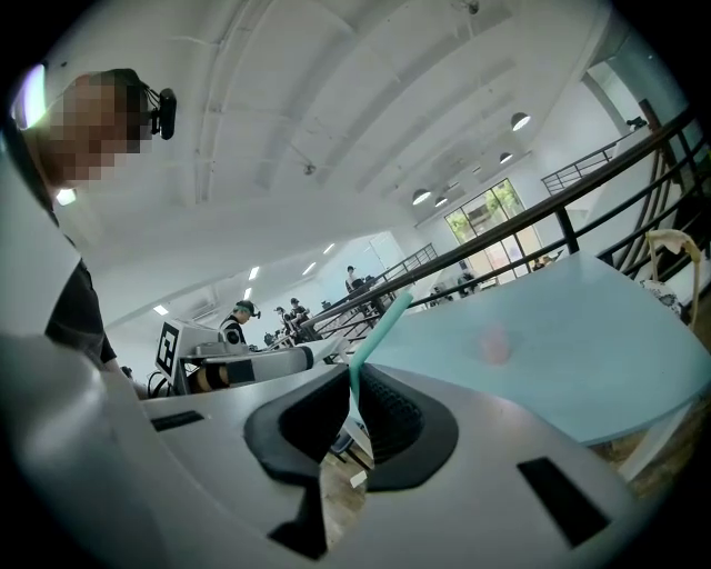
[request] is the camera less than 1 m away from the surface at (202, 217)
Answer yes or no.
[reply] No.
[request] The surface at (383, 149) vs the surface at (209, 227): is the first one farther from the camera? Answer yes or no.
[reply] Yes.
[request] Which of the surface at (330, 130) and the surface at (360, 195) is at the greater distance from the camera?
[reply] Looks like the surface at (360, 195).
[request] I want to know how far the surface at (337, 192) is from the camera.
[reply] The surface at (337, 192) sits about 4.29 m away.
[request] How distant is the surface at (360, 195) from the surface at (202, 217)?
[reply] ~4.31 m
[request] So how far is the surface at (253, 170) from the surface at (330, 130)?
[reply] Approximately 1.60 m.
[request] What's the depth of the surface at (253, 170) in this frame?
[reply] Close to 2.37 m.
